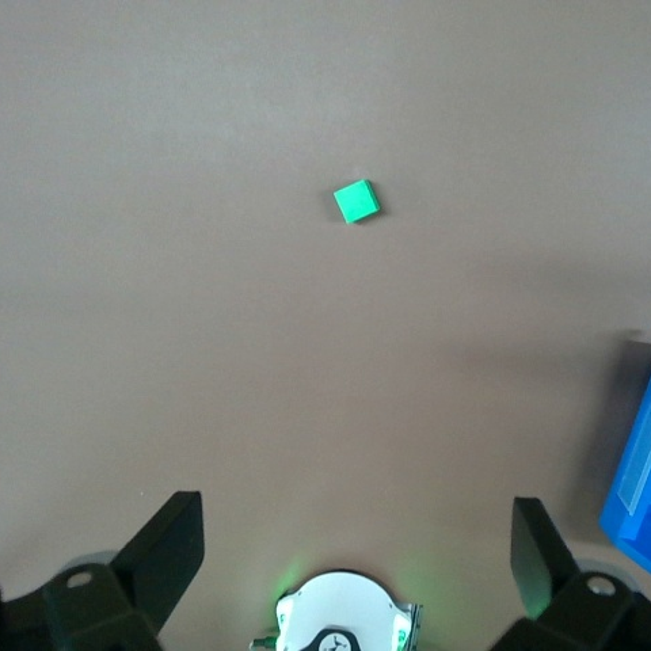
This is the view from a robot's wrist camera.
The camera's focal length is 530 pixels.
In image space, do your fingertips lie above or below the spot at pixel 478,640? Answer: above
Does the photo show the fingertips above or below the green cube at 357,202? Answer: below
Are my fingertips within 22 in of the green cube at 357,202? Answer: yes
